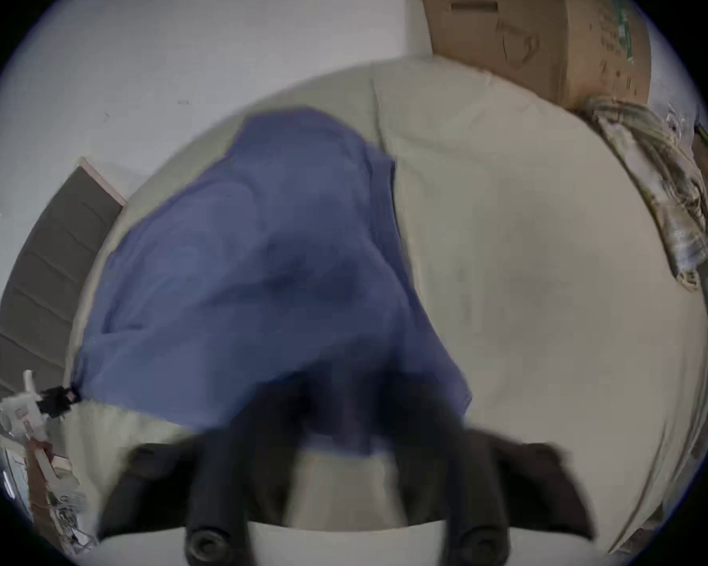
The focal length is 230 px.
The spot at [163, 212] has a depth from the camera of 0.22 metres.
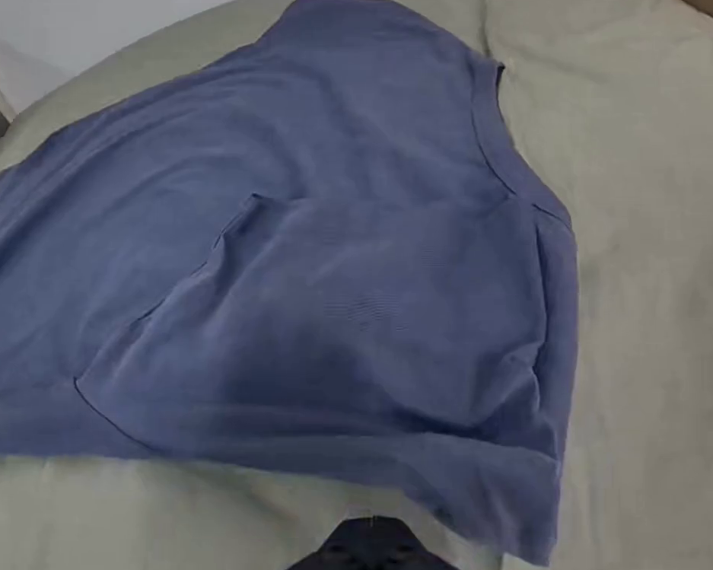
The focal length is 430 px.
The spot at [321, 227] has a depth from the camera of 0.22 metres.
